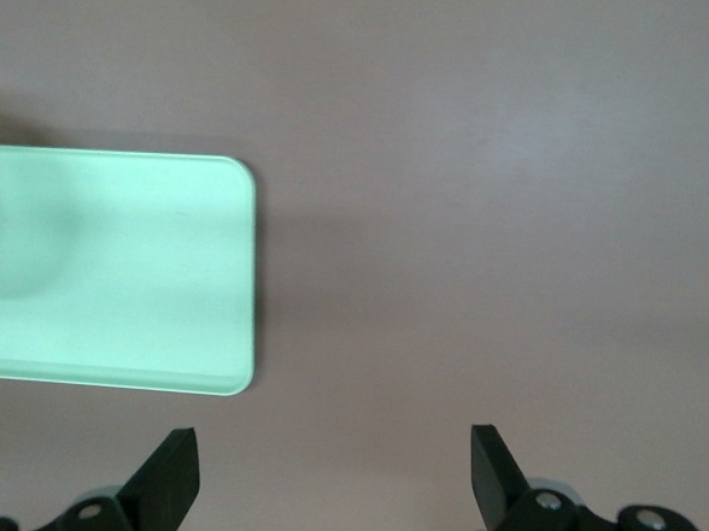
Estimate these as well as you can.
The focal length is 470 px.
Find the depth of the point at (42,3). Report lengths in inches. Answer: 18.6 in
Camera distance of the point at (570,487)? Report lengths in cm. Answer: 53.0 cm
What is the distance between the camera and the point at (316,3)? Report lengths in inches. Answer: 17.7 in
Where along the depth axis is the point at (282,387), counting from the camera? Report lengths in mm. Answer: 535 mm
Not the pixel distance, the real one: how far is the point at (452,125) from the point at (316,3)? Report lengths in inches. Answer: 7.0 in
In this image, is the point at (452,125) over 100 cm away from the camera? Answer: no
